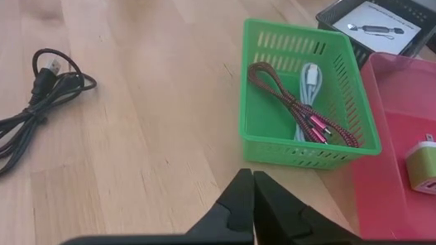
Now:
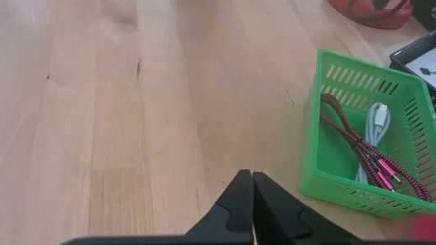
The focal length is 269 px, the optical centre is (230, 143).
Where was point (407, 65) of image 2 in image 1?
[334, 24]
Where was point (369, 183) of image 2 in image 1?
[306, 140]
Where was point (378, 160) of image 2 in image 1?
[310, 117]
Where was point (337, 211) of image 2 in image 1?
[279, 170]
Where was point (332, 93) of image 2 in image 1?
[265, 60]
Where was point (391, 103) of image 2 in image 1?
[321, 62]
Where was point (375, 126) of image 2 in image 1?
[308, 86]
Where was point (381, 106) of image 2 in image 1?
[312, 66]
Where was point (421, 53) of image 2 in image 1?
[349, 10]
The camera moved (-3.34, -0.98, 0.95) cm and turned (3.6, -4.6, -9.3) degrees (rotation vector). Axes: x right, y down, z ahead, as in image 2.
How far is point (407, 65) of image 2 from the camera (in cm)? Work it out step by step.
In image 1: (334, 24)
Lens distortion: small
Without the rotation = (334, 24) rotated by (-3.6, 4.6, 9.3) degrees = (374, 60)
Shift in x = 374 - 407 = -33 px
Pixels from centre = 374 - 230 = 144 px
Depth = (focal length × move right - pixels from centre × move ahead) / shift = (269 × (-3.34) - 144 × 0.95) / (-33) = (-898.46 - 136.8) / (-33) = -1035.26 / (-33) = 31.4 cm
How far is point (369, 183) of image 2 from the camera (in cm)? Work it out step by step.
In image 1: (306, 140)
Lens distortion: small
Without the rotation = (306, 140) rotated by (-3.6, 4.6, 9.3) degrees = (328, 171)
Shift in x = 328 - 369 = -41 px
Pixels from centre = 328 - 230 = 98 px
Depth = (focal length × move right - pixels from centre × move ahead) / shift = (269 × (-3.34) - 98 × 0.95) / (-41) = (-898.46 - 93.1) / (-41) = -991.56 / (-41) = 24.2 cm
